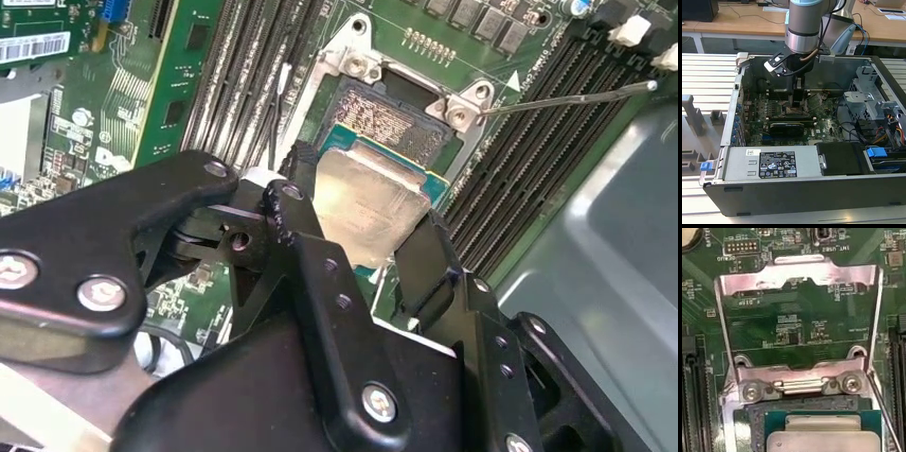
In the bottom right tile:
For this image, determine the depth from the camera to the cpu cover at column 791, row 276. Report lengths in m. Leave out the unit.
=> 0.190
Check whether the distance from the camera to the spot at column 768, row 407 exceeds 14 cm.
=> yes
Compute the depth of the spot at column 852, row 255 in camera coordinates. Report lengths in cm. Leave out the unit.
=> 19.2
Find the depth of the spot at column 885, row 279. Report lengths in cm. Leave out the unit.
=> 19.3
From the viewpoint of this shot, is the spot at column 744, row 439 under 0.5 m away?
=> yes
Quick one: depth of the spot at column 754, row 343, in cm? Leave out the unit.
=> 19.3
